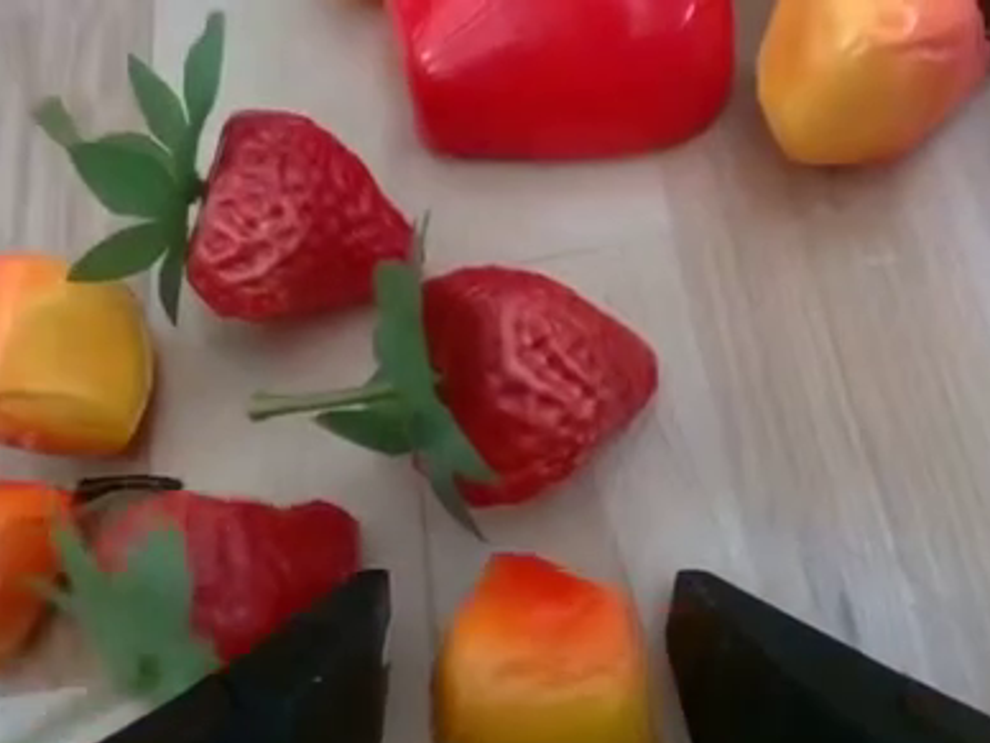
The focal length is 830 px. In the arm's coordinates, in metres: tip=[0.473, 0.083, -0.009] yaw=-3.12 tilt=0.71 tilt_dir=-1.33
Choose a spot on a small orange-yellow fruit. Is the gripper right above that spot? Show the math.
Small orange-yellow fruit: at (544, 695)
Where the gripper would land: (535, 602)
Gap right in the image ≈ 0.003 m
Gap up in the image ≈ -0.013 m
Image right, in the arm's axes = (cos(yaw), sin(yaw)) = (cos(-3.12), sin(-3.12)) = (-1.000, -0.022)
Image up, in the arm's axes = (-sin(yaw), cos(yaw)) = (0.022, -1.000)
Move = gap right · image right + gap up · image up = 0.003 · (-1.000, -0.022) + (-0.013) · (0.022, -1.000) = (-0.003, 0.013) m
Goal = tip + move = (0.473, 0.083) + (-0.003, 0.013) = (0.470, 0.096) m
Distance to move = √((-0.003)² + 0.013²) = 0.013 m
Lined up (within 0.02 m)? 0.013 < 0.02, so yes
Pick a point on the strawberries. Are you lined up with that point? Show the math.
Strawberries: at (506, 381)
Where the gripper would land: (535, 602)
Gap right in the image ≈ -0.001 m
Gap up in the image ≈ 0.022 m
Image right, in the arm's axes = (cos(yaw), sin(yaw)) = (cos(-3.12), sin(-3.12)) = (-1.000, -0.022)
Image up, in the arm's axes = (-sin(yaw), cos(yaw)) = (0.022, -1.000)
Move = gap right · image right + gap up · image up = -0.001 · (-1.000, -0.022) + 0.022 · (0.022, -1.000) = (0.001, -0.022) m
Goal = tip + move = (0.473, 0.083) + (0.001, -0.022) = (0.474, 0.061) m
Distance to move = √(0.001² + (-0.022)²) = 0.022 m
Lined up (within 0.02 m)? 0.022 ≥ 0.02, so no
